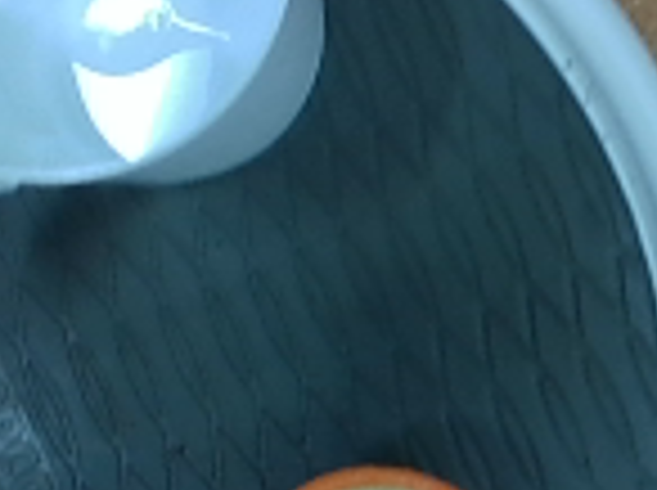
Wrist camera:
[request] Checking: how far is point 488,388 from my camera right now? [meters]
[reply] I'd estimate 0.279 meters.
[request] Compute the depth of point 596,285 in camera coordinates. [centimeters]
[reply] I'd say 27.8 centimeters.
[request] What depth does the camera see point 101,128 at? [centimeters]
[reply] Close to 27.0 centimeters.
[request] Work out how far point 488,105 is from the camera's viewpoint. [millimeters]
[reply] Around 282 millimeters.
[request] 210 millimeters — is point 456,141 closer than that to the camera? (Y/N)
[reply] N.
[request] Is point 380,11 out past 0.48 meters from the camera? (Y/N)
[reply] N.
